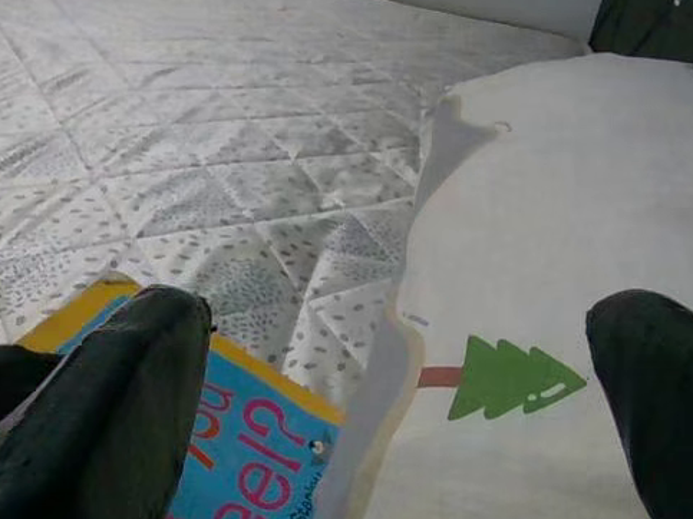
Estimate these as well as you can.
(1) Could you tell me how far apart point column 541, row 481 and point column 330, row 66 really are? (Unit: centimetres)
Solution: Around 78.0 cm
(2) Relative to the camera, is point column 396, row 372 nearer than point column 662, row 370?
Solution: No
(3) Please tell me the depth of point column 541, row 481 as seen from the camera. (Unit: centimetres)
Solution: Around 17.7 cm
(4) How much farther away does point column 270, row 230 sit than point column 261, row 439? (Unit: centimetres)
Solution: Around 17.3 cm
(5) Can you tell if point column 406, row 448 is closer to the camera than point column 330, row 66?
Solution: Yes
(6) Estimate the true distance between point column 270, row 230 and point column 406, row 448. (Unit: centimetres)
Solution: Around 32.0 cm
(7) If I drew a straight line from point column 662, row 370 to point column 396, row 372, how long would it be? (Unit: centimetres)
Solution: Around 16.7 cm
